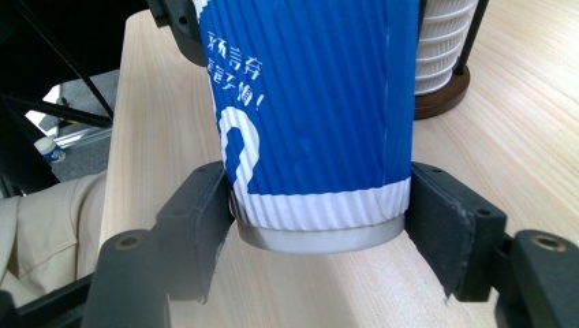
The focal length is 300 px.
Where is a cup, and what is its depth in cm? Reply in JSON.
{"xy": [310, 59], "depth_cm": 6.1}
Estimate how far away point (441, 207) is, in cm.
7.6
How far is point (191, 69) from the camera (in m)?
0.332
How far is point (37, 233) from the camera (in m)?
0.295
